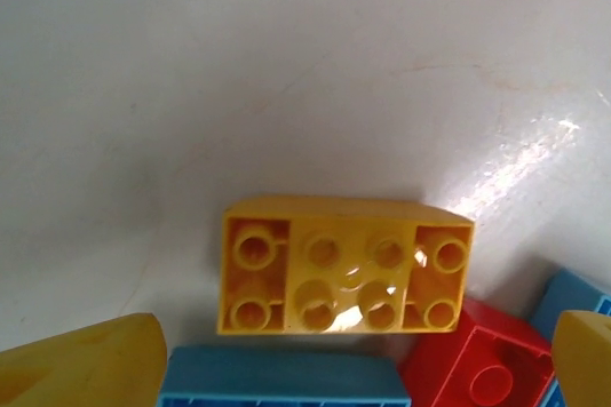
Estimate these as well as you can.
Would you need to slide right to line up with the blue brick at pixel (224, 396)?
No
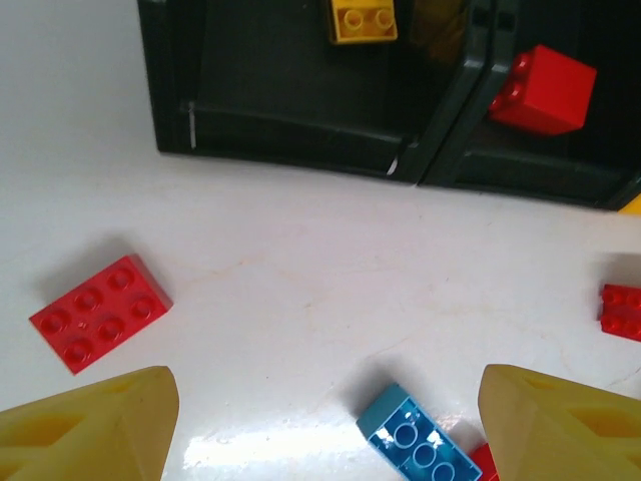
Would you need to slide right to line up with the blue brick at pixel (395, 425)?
Yes
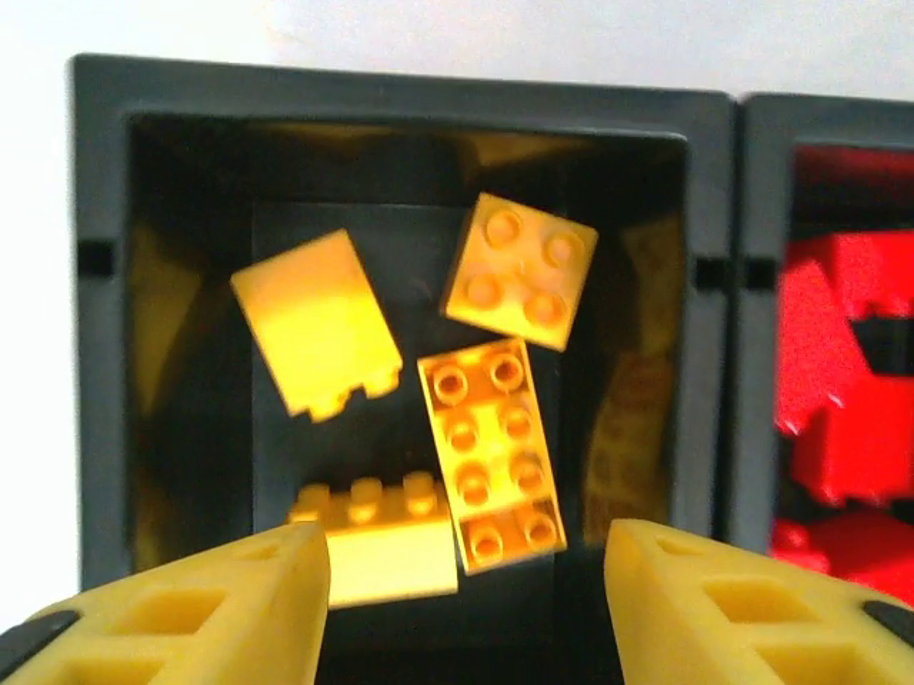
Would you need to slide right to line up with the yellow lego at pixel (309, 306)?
No
